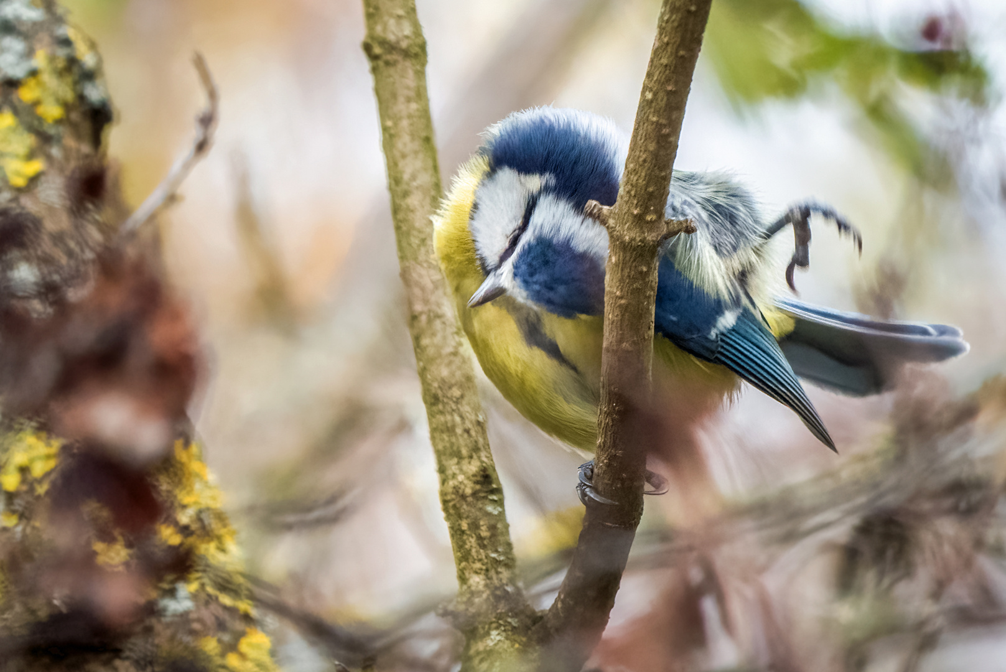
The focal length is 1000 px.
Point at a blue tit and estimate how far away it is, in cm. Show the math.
Location: (696, 304)
Opposite edges: (435, 219), (962, 352)
Apparent size = sqrt((962 - 435)^2 + (352 - 219)^2) = 544 px
True size ≈ 10.7 cm
Distance from the camera = focal length * true size / apparent size = 1000 * 10.7 / 544 = 19.7 cm
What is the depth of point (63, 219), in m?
0.191
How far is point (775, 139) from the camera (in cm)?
21.1
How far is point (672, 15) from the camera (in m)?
0.136
